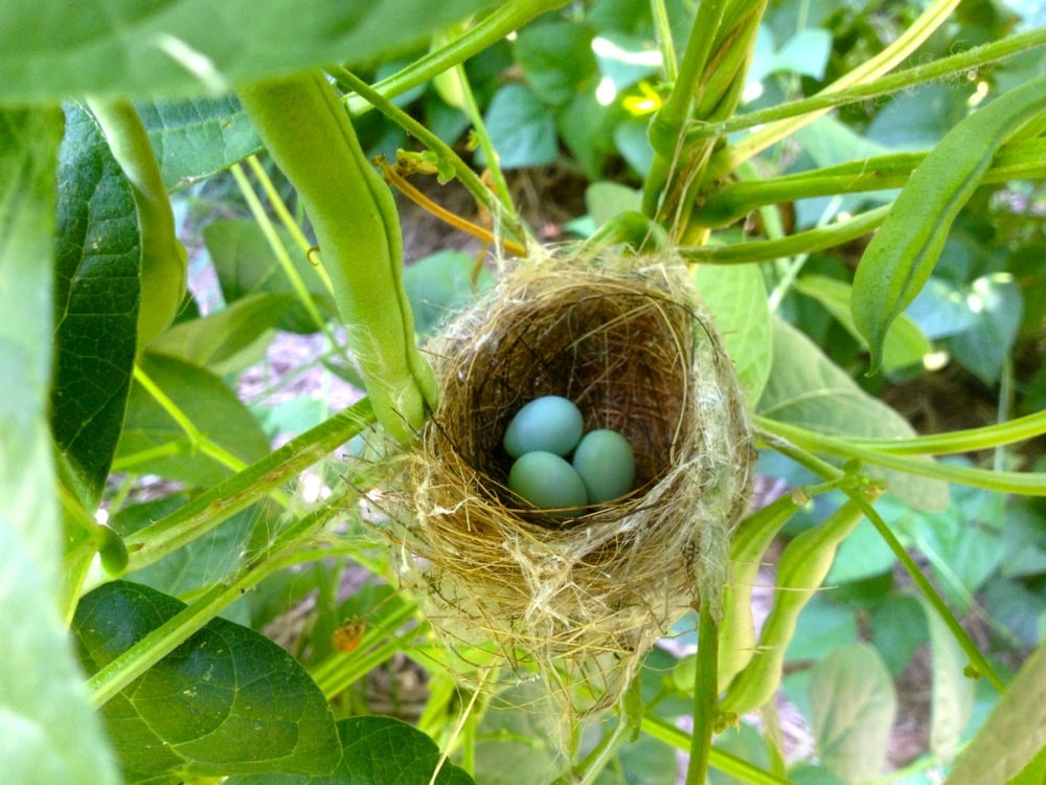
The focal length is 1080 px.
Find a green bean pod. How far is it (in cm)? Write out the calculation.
Pixel: (350, 239)
Edge pixels: (291, 79), (419, 427)
Size in pixels = √((419 - 291)² + (427 - 79)²) = 371 px
True size ≈ 5.8 cm
Depth = focal length · true size / size in pixels = 1080 · 5.8 / 371 = 16.9 cm
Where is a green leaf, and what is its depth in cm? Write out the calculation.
Pixel: (92, 303)
Edge pixels: (92, 117), (92, 507)
Size in pixels = 507 - 117 = 390 px
True size ≈ 7.2 cm
Depth = focal length · true size / size in pixels = 1080 · 7.2 / 390 = 19.9 cm
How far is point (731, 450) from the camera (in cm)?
23.7
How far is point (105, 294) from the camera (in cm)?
19.9
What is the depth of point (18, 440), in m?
0.12
